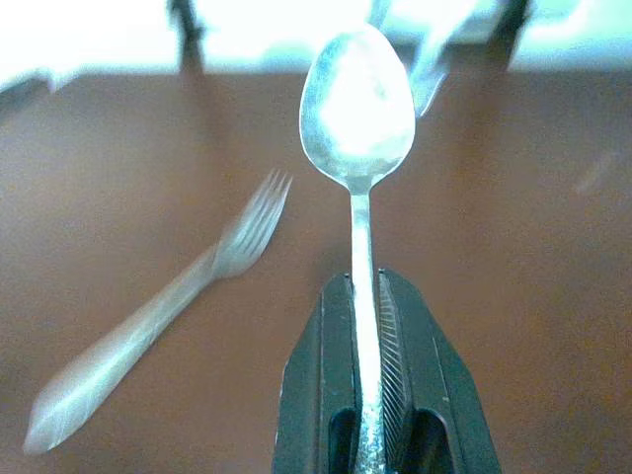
Tell me if the spot at pixel (63, 257) is nearer to the camera than 31 centimetres.
Answer:
yes
Which is at less depth: the spot at pixel (371, 266) or the spoon located at (357, 110)?
Answer:
the spot at pixel (371, 266)
How much distance separates the camera from the spot at pixel (376, 154)?
Answer:
12.9 centimetres
How do the spot at pixel (152, 321) and the spot at pixel (345, 343) compare, which is closer to the camera?
Answer:
the spot at pixel (345, 343)
distance camera the spot at pixel (482, 218)
Answer:
22.2 centimetres
Looking at this photo, what's the depth of the spot at pixel (111, 322)?
Answer:
18.8 centimetres
How much is the distance from the spot at pixel (152, 321) to the spot at pixel (482, 218)?
Answer:
18.0 centimetres
